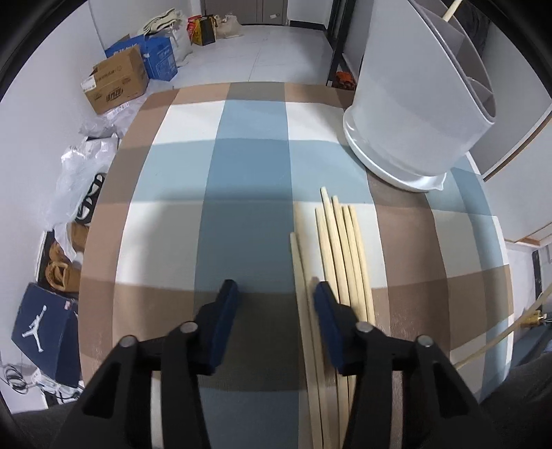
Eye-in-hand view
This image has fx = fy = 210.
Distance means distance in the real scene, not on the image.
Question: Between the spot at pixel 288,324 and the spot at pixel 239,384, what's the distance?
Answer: 49 millimetres

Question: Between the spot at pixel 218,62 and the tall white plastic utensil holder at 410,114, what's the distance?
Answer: 1363 millimetres

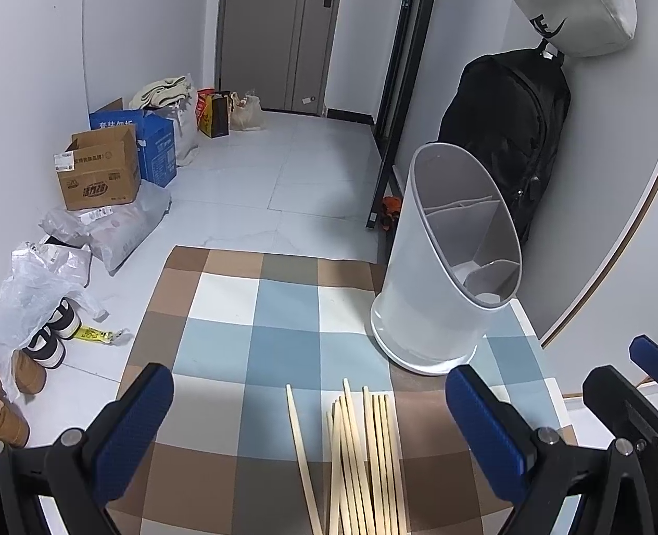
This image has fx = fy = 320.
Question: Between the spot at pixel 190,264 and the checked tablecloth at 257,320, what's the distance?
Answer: 108 millimetres

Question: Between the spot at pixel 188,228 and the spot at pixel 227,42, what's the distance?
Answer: 1771 millimetres

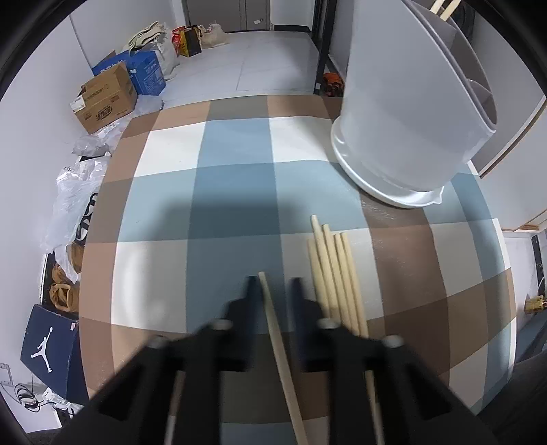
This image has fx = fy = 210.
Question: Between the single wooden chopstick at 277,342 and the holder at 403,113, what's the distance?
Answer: 146 millimetres

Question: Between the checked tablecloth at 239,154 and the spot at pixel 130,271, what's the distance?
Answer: 127 millimetres

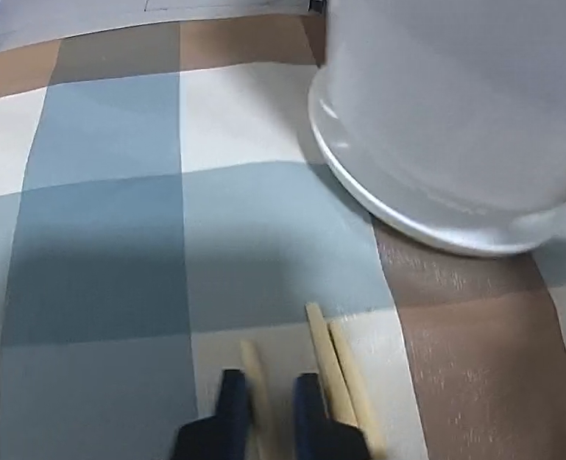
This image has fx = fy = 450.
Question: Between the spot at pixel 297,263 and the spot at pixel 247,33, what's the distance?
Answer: 134 millimetres

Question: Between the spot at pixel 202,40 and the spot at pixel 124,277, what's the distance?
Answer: 132 millimetres

